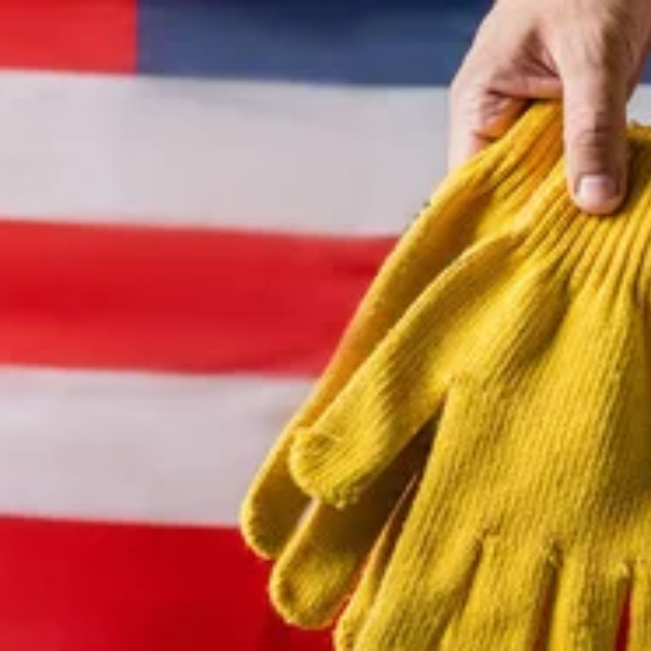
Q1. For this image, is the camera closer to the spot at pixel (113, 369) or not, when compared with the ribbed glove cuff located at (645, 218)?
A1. nope

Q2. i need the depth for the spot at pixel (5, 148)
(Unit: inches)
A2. The depth is 62.2 in.

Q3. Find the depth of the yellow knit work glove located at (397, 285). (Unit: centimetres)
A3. Around 115.0 cm.

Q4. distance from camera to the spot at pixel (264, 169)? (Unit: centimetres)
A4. I'd say 158.3 cm.

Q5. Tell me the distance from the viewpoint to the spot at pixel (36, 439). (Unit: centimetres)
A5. Roughly 163.8 cm.

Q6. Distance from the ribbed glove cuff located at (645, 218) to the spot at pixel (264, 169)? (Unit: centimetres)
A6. Approximately 48.3 cm.

